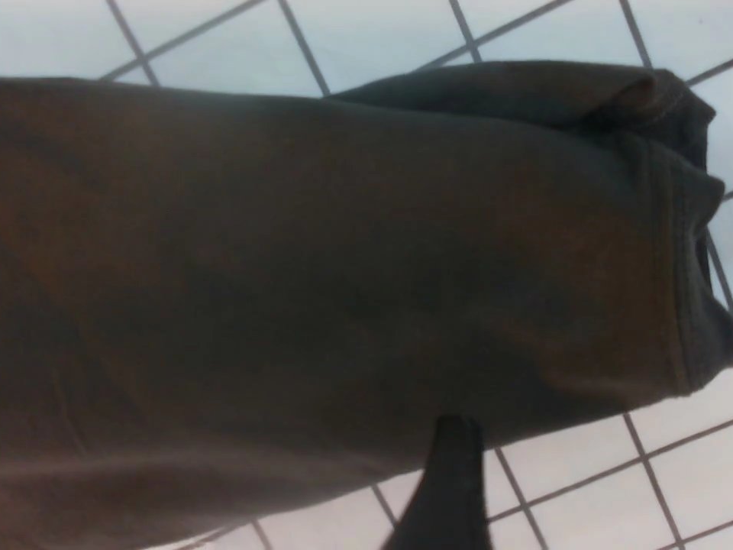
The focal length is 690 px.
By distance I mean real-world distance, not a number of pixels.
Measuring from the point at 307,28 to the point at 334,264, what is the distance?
7.2cm

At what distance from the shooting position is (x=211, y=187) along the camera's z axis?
211 millimetres

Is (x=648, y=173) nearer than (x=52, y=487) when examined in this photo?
Yes

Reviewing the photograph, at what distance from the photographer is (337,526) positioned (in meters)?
0.258

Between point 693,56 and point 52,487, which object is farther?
point 52,487

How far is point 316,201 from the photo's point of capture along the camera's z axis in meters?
0.208

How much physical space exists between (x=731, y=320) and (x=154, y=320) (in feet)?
0.583

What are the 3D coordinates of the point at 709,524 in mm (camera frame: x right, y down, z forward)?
(127, 93, 248)

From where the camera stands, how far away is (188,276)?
8.50 inches

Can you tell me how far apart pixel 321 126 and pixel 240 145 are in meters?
0.024

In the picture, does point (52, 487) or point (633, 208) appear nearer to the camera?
point (633, 208)

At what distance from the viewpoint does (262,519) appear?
0.260m

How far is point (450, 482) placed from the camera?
0.089 meters

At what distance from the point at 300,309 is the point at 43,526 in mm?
125

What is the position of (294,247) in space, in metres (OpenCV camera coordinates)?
(-0.022, -0.008, 0.212)

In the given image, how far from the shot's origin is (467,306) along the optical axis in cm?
21.0

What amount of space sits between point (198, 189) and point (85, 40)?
0.058 meters

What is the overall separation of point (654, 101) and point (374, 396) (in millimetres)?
122

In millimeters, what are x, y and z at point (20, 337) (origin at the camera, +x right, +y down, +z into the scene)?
(-107, 20, 226)

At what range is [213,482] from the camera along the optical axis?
0.234 m

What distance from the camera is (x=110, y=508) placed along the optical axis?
243mm
